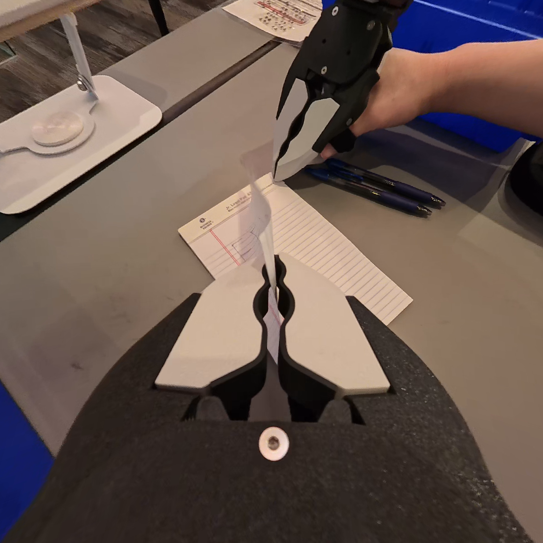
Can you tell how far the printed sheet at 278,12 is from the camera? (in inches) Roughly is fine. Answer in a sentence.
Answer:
The range from the camera to the printed sheet at 278,12 is 17 in.
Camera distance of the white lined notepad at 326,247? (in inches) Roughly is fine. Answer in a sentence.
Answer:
The white lined notepad at 326,247 is at a depth of 10 in.
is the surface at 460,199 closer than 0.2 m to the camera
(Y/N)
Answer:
N
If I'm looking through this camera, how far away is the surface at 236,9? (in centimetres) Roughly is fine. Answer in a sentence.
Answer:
Along the camera's viewing axis, the surface at 236,9 is 45 cm out.
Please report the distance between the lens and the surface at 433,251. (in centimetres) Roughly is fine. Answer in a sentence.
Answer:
The range from the camera to the surface at 433,251 is 24 cm.
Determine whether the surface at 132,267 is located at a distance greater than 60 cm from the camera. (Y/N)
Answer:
N
